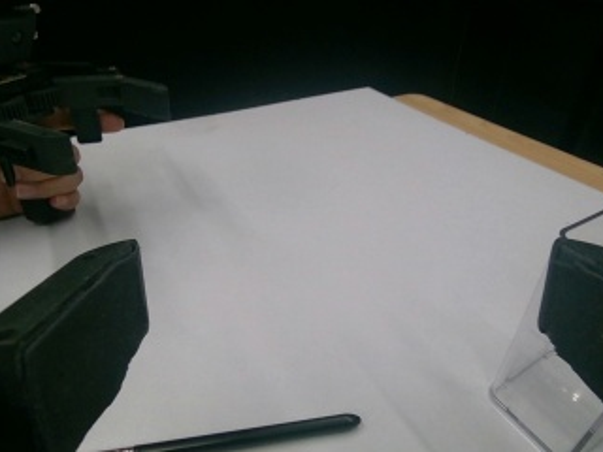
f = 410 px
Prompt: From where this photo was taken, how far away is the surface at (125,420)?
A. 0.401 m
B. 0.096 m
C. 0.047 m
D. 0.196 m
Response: D

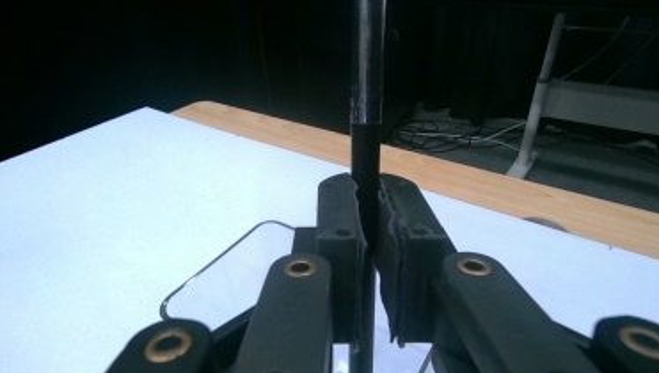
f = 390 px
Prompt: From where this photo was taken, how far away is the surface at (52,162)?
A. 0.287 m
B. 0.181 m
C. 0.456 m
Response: C

